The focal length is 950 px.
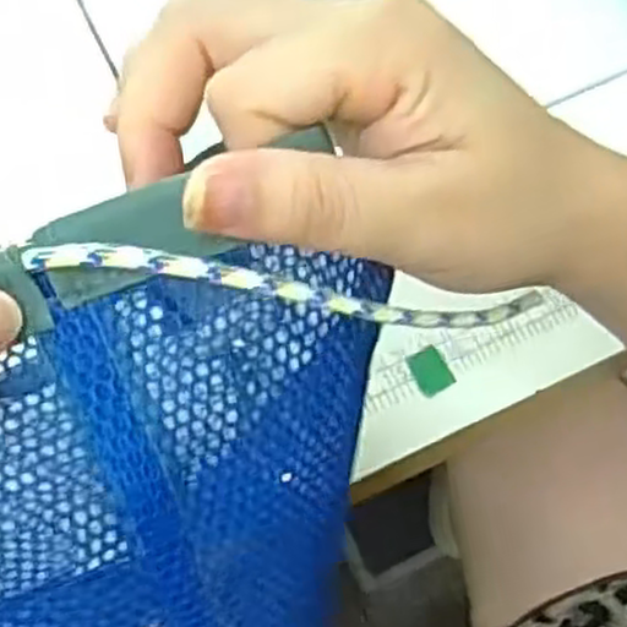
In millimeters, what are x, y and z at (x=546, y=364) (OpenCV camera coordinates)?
(97, 21, 392)

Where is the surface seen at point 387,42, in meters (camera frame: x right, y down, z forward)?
(0.016, -0.056, 0.200)

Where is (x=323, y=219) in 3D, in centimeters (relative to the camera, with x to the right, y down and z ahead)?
(0.2, -1.9, 19.2)

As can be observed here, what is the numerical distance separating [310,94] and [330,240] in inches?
1.23

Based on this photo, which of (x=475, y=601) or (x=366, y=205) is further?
(x=475, y=601)

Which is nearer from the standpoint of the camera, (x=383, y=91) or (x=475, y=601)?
(x=383, y=91)

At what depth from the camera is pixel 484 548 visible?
601 mm

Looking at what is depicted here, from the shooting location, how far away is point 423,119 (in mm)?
202

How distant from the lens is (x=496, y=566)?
599 millimetres

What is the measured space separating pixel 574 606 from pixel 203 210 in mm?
413

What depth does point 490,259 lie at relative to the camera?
21.0 cm

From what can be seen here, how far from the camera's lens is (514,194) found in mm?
209

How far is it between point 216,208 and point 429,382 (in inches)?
8.72

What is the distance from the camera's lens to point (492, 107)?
8.22 inches

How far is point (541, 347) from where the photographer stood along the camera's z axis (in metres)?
0.395

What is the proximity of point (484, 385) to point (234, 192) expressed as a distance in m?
0.226

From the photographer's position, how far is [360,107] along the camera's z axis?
0.205 meters

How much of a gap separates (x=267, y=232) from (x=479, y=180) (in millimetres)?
47

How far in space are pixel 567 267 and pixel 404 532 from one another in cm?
82.7

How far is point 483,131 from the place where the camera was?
205 mm
